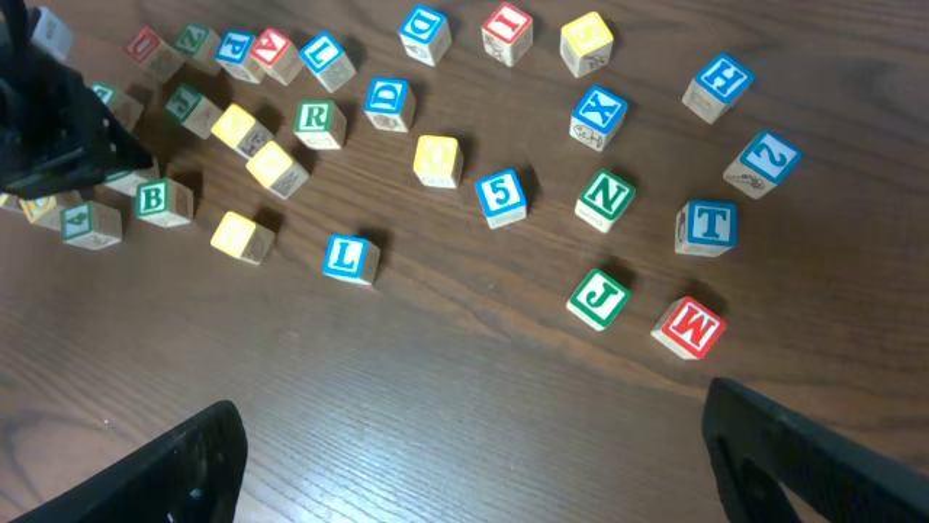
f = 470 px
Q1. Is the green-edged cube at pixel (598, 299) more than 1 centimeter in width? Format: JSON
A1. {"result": true}

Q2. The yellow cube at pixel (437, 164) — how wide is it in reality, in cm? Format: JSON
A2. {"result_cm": 3.5}

